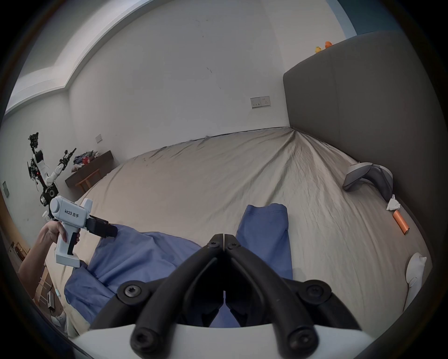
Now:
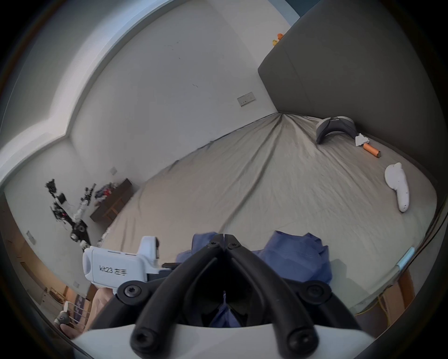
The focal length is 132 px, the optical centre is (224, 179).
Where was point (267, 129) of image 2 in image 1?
[277, 144]
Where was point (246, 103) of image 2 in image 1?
[259, 106]
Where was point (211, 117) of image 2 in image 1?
[215, 110]
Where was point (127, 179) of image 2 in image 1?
[109, 152]
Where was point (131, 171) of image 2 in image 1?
[116, 144]
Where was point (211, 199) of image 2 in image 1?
[180, 226]
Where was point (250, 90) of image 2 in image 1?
[267, 94]
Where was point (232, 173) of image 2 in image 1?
[220, 193]
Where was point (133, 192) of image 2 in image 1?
[112, 167]
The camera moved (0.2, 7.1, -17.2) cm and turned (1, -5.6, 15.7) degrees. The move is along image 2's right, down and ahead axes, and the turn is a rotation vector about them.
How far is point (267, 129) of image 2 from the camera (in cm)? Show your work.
Same point in image 1: (277, 144)
Lens distortion: too large to triangulate
Estimated depth ≈ 83.0 cm
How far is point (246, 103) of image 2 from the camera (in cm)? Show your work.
Same point in image 1: (259, 106)
Lens distortion: too large to triangulate
Estimated depth ≈ 122.3 cm
